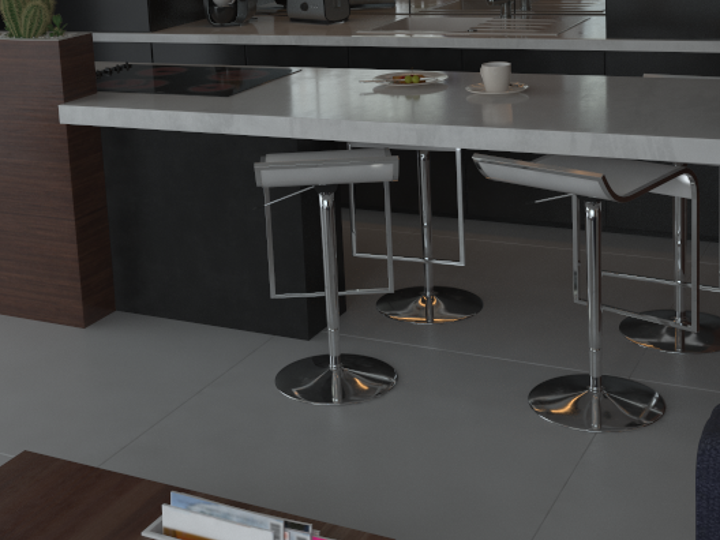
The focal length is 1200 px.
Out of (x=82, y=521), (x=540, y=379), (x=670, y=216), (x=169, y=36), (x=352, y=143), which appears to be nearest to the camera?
(x=82, y=521)

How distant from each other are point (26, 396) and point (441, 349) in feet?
4.05

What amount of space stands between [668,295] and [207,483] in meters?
1.82

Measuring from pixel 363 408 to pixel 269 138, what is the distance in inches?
34.2

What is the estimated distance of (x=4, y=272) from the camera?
4074 millimetres

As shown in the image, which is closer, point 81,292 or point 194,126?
point 194,126

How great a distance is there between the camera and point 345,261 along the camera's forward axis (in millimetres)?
4562

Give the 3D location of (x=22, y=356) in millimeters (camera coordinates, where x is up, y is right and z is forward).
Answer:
(-274, -1058, 3785)

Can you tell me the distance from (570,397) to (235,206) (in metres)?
1.17

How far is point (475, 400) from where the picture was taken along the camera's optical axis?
134 inches

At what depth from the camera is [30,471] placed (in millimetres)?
2355

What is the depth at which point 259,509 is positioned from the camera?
2208 mm

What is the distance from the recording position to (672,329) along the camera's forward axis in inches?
149

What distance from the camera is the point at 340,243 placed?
157 inches

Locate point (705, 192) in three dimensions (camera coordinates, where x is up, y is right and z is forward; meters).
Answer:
(0.29, 1.25, 4.53)

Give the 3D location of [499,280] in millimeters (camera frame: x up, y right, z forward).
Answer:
(-29, 482, 4309)

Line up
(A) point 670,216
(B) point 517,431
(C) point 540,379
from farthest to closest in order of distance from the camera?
(A) point 670,216 > (C) point 540,379 > (B) point 517,431

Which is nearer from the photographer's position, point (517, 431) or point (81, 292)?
point (517, 431)

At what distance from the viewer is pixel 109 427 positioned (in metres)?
3.30

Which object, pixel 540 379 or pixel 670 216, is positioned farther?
pixel 670 216

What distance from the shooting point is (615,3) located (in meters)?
4.44

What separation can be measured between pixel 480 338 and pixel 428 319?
0.69 feet

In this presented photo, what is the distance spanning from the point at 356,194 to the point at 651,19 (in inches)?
56.3
